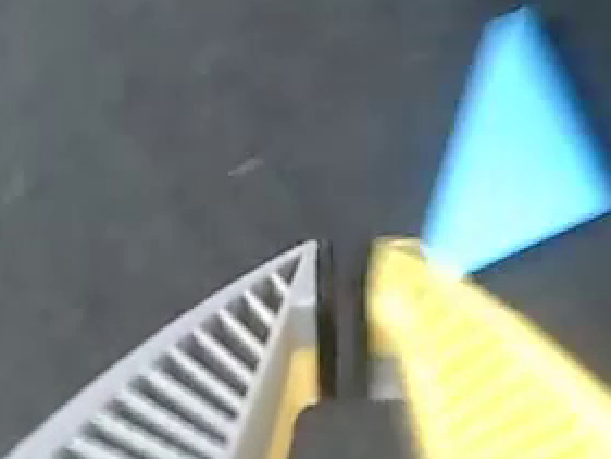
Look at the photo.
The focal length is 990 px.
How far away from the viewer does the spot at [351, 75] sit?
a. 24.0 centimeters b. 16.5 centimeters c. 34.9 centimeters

b.

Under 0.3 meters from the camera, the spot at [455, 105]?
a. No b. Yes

b.

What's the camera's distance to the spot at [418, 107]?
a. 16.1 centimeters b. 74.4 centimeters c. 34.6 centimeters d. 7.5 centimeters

a.

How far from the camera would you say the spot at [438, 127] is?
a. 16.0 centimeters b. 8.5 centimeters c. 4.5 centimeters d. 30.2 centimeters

a.

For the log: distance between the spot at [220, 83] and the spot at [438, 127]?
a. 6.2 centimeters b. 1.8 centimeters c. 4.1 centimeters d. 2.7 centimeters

c.

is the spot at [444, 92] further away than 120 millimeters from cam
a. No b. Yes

b.

